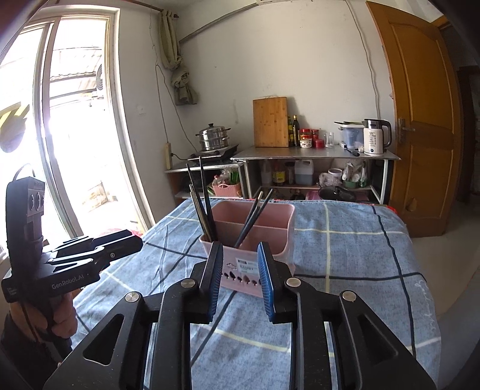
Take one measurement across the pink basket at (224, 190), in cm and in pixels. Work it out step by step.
Real span ≈ 21.9 cm
Edges: (214, 191), (241, 189)
Apparent span = √((241 − 214)² + (191 − 189)²) = 27 px
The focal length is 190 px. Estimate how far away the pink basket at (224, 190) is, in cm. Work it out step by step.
Depth = focal length × real span / apparent span = 190 × 21.9 / 27 = 154.1 cm
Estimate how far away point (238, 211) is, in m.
0.35
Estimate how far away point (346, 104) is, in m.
1.18
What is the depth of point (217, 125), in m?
1.69
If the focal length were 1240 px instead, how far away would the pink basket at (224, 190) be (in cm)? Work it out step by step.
Depth = focal length × real span / apparent span = 1240 × 21.9 / 27 = 1005.8 cm
